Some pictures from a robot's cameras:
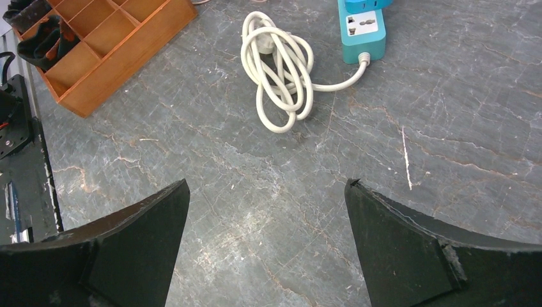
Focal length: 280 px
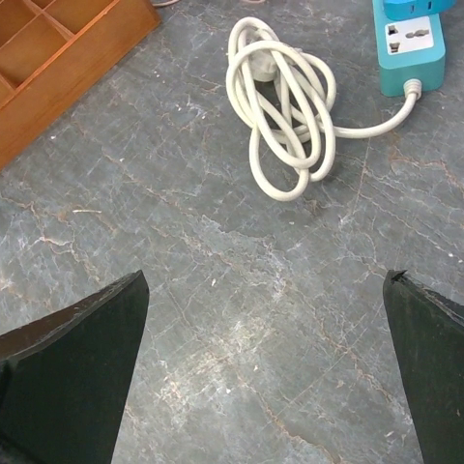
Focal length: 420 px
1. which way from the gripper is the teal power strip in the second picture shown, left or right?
right
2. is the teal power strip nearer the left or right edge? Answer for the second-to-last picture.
right
